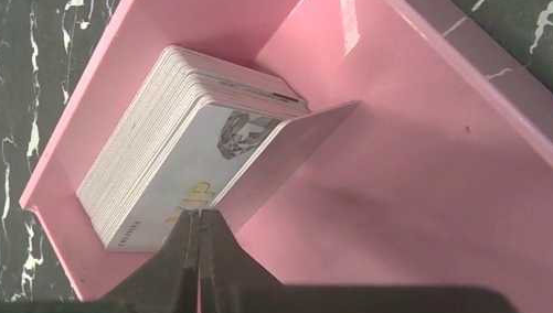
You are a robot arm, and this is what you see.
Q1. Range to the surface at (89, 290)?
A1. 6.6 in

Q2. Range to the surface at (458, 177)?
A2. 6.2 in

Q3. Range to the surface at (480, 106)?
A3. 5.9 in

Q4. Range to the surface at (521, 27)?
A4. 5.8 in

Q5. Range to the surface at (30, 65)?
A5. 11.7 in

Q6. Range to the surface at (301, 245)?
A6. 7.6 in

